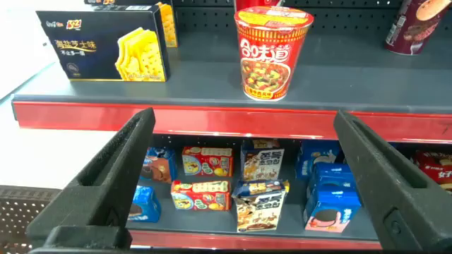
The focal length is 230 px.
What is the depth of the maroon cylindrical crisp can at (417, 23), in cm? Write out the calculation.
Real size ≈ 6.9 cm
Opposite edges: (398, 14), (433, 31)
Size in the image = √((433 − 398)² + (31 − 14)²) = 39 px
Distance from the camera = focal length × real size / size in the image = 230 × 6.9 / 39 = 40.7 cm
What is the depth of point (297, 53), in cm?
28.7
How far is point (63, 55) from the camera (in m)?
0.339
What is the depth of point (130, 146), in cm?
9.7
